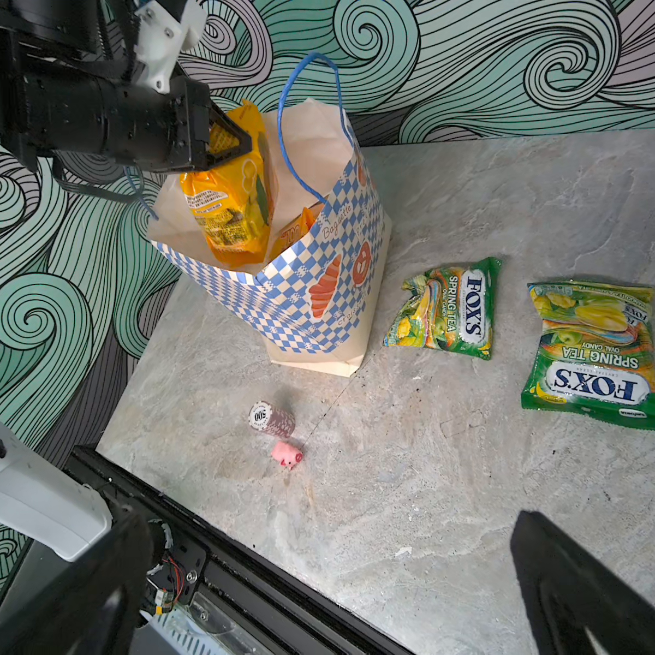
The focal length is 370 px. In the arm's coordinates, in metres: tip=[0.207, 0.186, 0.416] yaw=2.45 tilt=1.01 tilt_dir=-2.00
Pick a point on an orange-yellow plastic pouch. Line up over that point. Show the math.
Orange-yellow plastic pouch: pixel (231, 209)
Spot straight below the gripper: (464, 532)
Offset right in the image ≈ -0.171 m
Offset up in the image ≈ 0.292 m
Image right, in the arm's axes = (cos(yaw), sin(yaw)) = (cos(2.45), sin(2.45)) = (-0.770, 0.638)
Image up, in the arm's axes = (-sin(yaw), cos(yaw)) = (-0.638, -0.770)
Move = offset right × image right + offset up × image up = -0.171 × (-0.770, 0.638) + 0.292 × (-0.638, -0.770) = (-0.055, -0.334) m
Goal = tip + move = (0.207, 0.186) + (-0.055, -0.334) = (0.152, -0.148) m
Distance to move = √((-0.055)² + (-0.334)²) = 0.338 m
Lined up before the move (within 0.02 m)? 0.338 ≥ 0.02, so no
